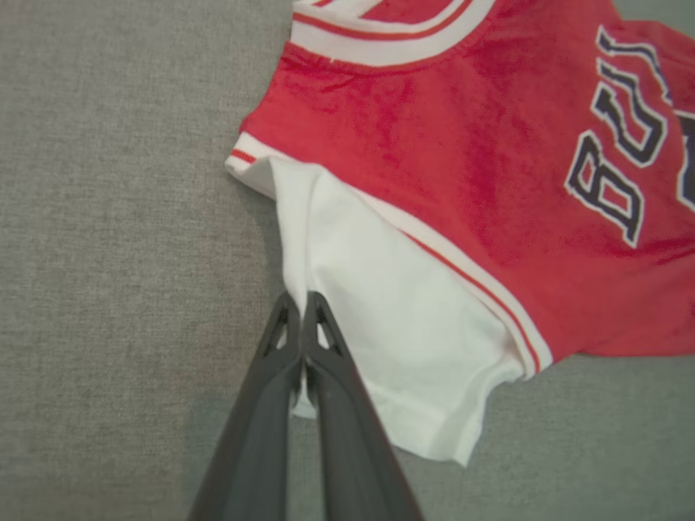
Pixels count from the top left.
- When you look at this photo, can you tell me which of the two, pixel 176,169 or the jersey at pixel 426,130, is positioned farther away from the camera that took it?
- The jersey at pixel 426,130.
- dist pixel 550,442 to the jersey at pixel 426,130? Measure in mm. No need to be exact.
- 154 mm.
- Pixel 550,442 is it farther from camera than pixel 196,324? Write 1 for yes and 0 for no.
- 1
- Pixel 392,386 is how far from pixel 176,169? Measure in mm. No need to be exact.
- 122 mm.
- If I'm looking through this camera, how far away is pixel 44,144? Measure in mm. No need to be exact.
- 127 mm.
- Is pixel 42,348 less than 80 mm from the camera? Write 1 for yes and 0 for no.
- 0
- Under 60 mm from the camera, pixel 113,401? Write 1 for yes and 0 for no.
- 0
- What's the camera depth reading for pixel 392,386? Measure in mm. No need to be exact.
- 135 mm.
